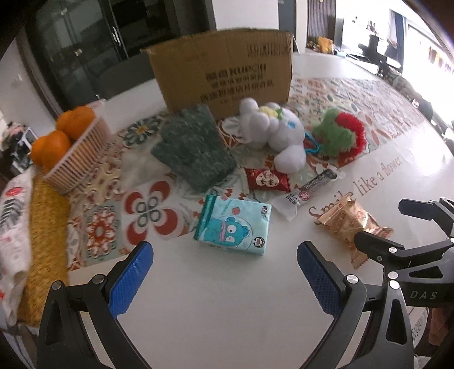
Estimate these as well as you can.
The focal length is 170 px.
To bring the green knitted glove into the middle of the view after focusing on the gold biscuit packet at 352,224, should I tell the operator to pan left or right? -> left
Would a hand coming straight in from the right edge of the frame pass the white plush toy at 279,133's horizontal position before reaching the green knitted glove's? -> yes
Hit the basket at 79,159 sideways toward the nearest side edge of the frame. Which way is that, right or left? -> left
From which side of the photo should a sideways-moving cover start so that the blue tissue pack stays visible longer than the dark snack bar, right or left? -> right
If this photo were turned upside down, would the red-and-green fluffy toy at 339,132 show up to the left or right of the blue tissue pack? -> left
